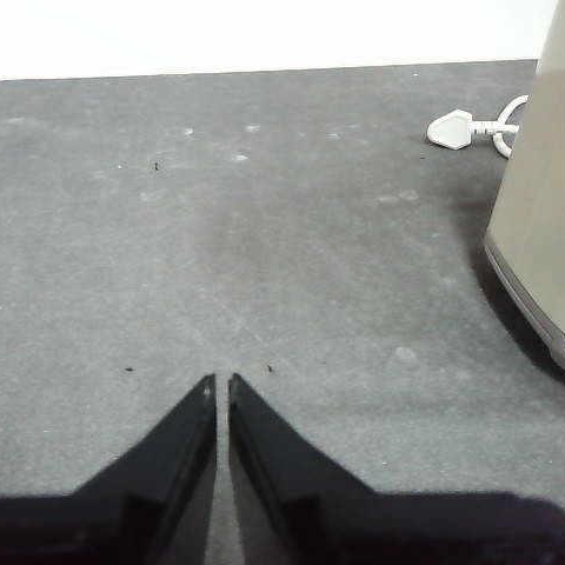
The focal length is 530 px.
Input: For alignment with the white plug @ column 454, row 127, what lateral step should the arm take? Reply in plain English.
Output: Taken left-right from the claw, the white plug @ column 454, row 127 is located 8.3 in to the right.
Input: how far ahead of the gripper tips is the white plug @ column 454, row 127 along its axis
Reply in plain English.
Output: The white plug @ column 454, row 127 lies ahead of the gripper tips, along the gripper axis, by 15.3 in.
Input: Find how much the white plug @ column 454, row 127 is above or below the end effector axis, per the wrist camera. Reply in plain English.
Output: Looking through the wrist camera, the vertical separation between the gripper's forward line and the white plug @ column 454, row 127 is 1.3 in up.
